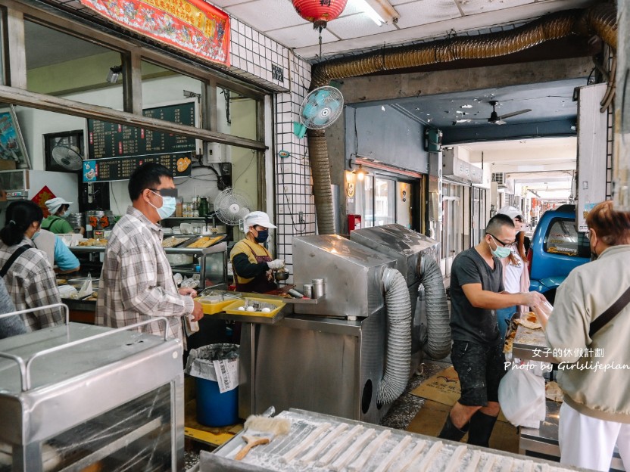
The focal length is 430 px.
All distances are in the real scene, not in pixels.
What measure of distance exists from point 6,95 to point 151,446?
2.85m

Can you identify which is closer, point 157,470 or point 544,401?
point 157,470

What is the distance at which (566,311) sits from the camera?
6.77 feet

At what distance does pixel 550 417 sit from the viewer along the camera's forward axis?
9.96ft

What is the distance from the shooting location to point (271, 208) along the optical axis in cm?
579

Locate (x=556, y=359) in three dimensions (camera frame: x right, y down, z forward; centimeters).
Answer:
(129, 66, 227)

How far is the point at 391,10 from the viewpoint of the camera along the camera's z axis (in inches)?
172

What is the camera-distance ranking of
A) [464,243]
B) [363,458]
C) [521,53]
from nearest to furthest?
[363,458] → [521,53] → [464,243]

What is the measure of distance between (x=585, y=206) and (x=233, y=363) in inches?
145

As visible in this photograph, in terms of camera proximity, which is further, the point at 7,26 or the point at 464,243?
the point at 464,243

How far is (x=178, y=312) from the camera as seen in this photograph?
2920 mm

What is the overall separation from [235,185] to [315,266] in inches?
124

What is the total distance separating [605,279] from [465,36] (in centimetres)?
397

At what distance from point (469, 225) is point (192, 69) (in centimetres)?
1263

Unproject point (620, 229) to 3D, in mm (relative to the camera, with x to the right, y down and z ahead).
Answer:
(1480, -31, 2045)

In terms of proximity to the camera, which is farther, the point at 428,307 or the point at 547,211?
the point at 547,211

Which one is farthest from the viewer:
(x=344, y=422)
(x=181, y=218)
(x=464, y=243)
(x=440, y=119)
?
(x=464, y=243)

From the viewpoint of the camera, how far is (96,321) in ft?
9.95

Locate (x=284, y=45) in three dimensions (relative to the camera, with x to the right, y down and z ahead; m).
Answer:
(-0.38, -2.38, 5.41)

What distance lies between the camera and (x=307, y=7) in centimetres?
336

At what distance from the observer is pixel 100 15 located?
3442 mm

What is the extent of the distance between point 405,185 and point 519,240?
4.73 meters

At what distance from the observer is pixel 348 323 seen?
351 centimetres
